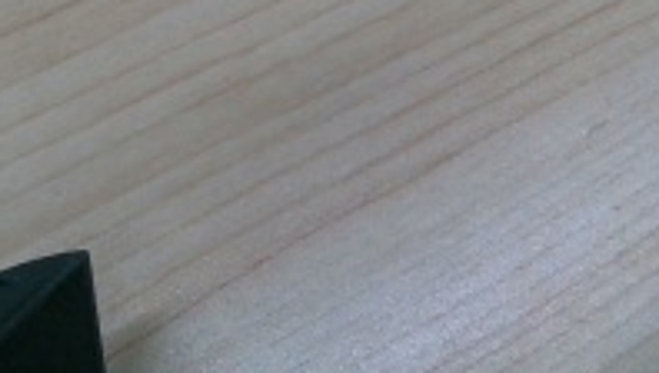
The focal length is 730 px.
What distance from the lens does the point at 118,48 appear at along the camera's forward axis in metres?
0.15

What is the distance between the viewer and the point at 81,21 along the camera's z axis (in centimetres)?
15.9

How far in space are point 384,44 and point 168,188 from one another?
0.05m

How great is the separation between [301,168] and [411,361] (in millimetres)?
41

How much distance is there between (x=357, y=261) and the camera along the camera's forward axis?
0.12 metres

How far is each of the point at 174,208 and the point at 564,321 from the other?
7.1cm

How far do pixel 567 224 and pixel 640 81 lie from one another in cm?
3.5

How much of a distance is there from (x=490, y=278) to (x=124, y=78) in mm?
83

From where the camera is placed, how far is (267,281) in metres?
0.12

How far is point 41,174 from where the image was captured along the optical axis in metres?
0.14

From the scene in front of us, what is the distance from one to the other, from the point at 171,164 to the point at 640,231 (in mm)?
86

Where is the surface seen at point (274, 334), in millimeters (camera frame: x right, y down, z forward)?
(-9, 25, 120)

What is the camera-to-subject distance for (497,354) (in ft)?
0.38

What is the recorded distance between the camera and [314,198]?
0.430ft

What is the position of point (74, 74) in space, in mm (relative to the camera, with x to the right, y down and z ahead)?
(-51, -22, 151)

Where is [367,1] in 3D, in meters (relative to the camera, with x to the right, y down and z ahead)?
(0.008, -0.039, 0.156)

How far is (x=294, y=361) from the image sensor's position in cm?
11.7

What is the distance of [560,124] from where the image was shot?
136mm
